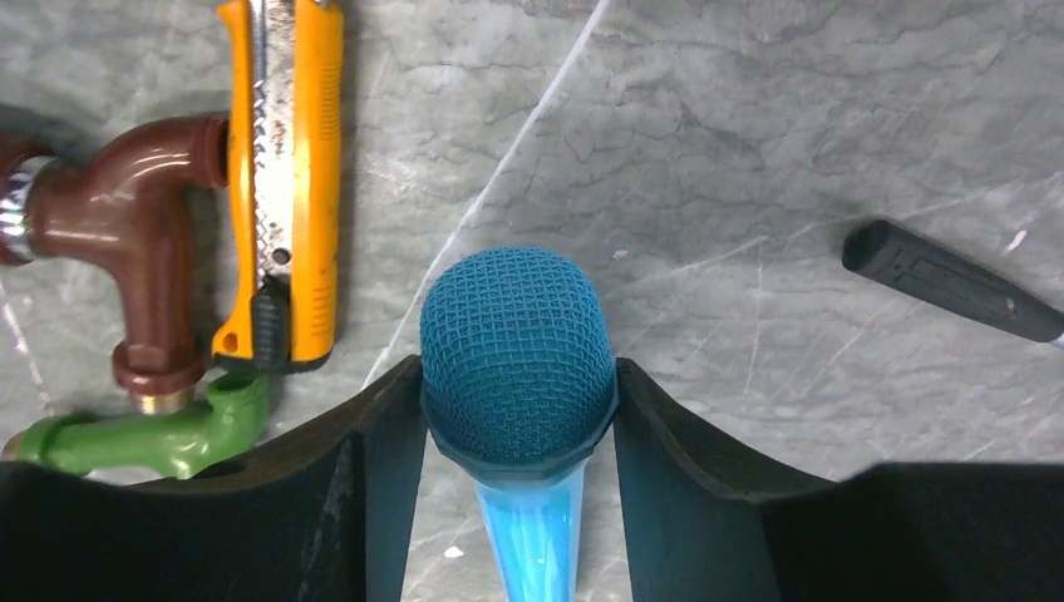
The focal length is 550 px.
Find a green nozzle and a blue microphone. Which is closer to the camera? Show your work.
Green nozzle: pixel (171, 444), depth ≈ 20.2 cm
Blue microphone: pixel (518, 364), depth ≈ 11.6 cm
Comparison: 11.6 < 20.2
Answer: blue microphone
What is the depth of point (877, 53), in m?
0.147
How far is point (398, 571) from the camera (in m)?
0.116
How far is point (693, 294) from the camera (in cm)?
18.9
